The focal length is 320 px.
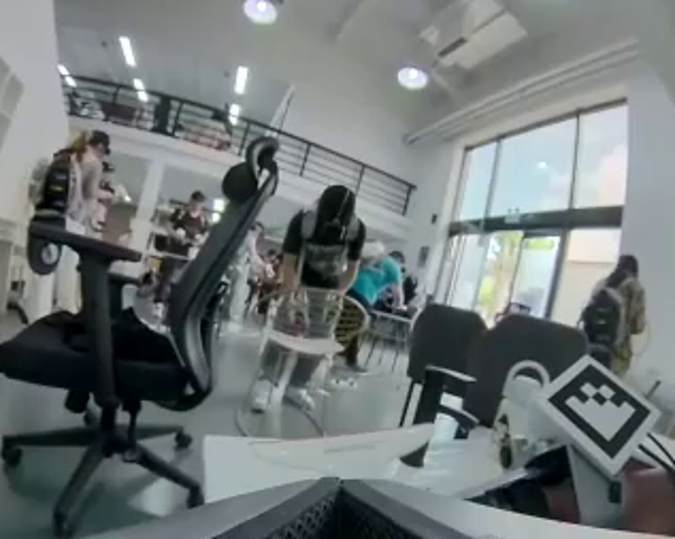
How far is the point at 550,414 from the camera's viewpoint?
0.160 m

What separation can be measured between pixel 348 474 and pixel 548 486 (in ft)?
0.454

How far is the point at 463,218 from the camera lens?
6.136 meters

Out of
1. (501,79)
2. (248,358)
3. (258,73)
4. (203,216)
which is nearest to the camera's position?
(248,358)

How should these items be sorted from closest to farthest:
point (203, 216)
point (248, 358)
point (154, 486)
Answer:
1. point (154, 486)
2. point (248, 358)
3. point (203, 216)

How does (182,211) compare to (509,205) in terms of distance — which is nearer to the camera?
(182,211)

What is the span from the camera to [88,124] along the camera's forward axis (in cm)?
465.0

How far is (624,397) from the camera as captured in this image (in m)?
0.156

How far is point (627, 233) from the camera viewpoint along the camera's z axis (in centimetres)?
288.3

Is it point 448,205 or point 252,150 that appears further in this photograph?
point 448,205

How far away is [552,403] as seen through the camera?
0.165 m

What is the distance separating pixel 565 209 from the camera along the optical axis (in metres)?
4.106

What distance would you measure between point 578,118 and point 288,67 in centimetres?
514.0

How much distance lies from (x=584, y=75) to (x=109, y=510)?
614.8cm

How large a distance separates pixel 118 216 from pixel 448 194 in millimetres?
6176

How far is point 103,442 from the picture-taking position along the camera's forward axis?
0.734m

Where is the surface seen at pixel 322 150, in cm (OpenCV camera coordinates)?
(-29.2, -239.5, 639.1)

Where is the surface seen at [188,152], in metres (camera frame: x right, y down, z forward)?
(-2.603, -2.132, 5.380)

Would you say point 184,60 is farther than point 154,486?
Yes

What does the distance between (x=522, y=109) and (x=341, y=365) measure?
202.72 inches

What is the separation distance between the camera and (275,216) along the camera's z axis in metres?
6.076

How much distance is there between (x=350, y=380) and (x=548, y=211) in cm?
394.3

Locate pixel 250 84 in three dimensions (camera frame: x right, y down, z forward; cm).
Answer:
(-165.5, -363.1, 587.3)
